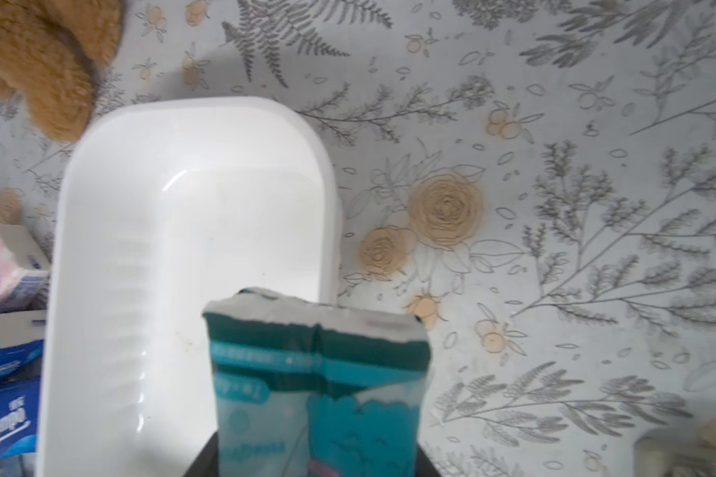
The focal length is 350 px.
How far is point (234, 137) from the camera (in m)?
0.20
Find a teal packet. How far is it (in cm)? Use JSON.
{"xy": [320, 371], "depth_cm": 6.9}
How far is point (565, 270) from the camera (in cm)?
17.6
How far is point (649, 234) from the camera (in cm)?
16.6
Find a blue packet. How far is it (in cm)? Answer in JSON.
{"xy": [1, 341], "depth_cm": 24.6}
